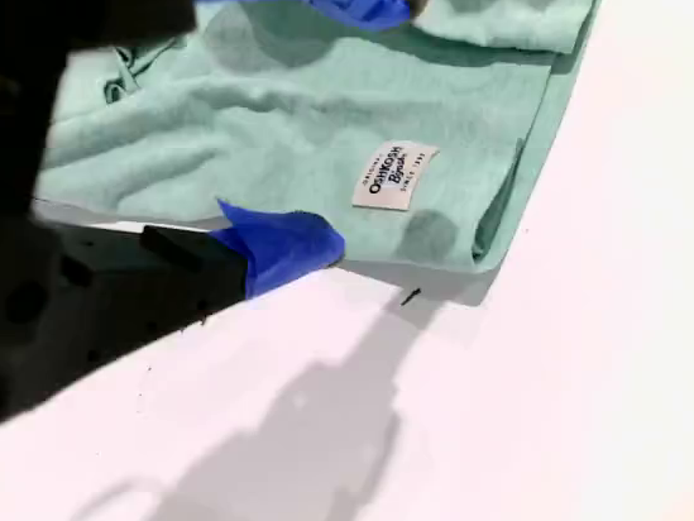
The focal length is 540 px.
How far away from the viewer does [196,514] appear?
6.38 inches

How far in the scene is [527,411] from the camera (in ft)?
0.459

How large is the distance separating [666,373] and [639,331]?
0.012 metres

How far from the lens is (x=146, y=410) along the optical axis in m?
0.179

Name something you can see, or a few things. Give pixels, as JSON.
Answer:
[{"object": "tag", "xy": [395, 175]}, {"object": "tshirt", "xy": [283, 130]}]

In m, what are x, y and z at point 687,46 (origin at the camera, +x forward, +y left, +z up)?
(0.154, -0.099, 0.068)

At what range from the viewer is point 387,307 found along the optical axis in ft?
0.531

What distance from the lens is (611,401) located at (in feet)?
0.439

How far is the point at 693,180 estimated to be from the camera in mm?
143

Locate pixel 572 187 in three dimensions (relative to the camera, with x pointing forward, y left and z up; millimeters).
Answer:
(154, -65, 23)

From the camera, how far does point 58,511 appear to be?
17.7 cm

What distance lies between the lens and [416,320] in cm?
15.8

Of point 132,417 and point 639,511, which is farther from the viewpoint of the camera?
point 132,417

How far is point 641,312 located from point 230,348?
4.73 inches

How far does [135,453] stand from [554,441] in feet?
0.405

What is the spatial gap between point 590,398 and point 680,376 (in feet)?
0.072

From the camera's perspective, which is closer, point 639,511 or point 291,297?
point 639,511
